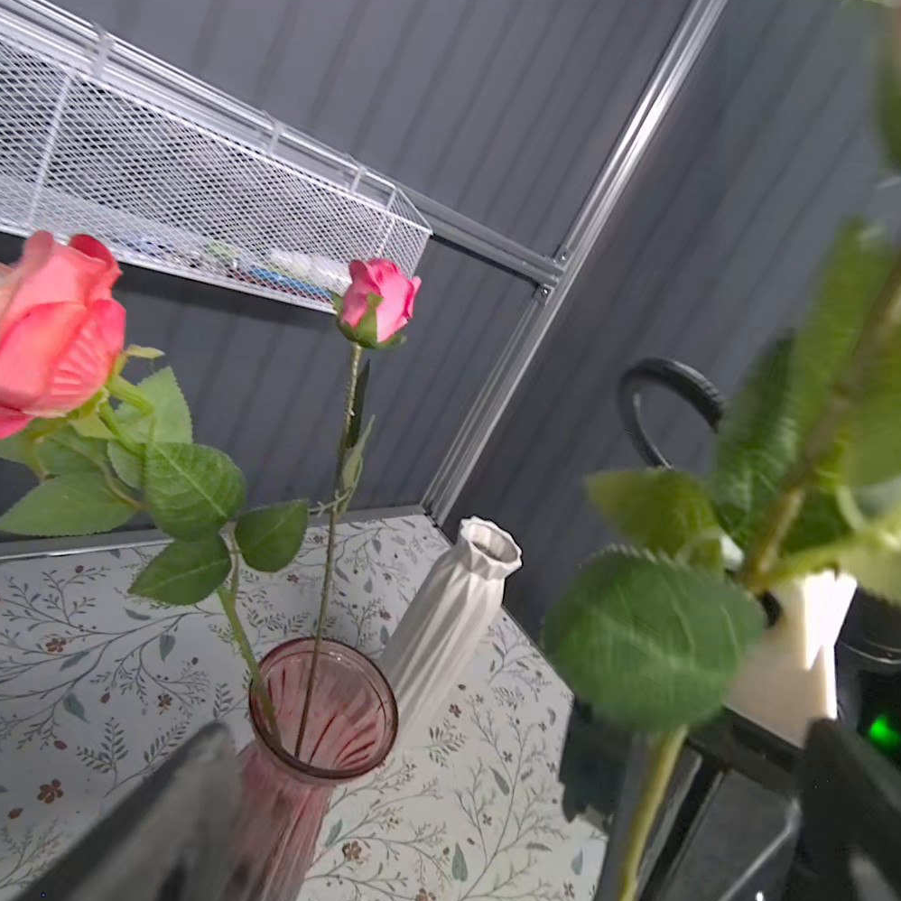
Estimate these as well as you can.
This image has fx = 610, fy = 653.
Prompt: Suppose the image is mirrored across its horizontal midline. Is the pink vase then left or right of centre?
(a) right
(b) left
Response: b

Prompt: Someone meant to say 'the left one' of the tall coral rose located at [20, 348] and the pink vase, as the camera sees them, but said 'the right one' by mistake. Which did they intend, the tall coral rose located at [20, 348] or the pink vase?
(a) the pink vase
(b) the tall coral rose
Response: b

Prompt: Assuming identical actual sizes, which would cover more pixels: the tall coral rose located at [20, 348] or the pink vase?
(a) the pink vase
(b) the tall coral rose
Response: b

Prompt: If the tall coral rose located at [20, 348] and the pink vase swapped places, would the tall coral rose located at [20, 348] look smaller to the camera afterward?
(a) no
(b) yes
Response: b

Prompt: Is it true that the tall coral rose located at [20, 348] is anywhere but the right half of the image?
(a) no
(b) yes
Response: b

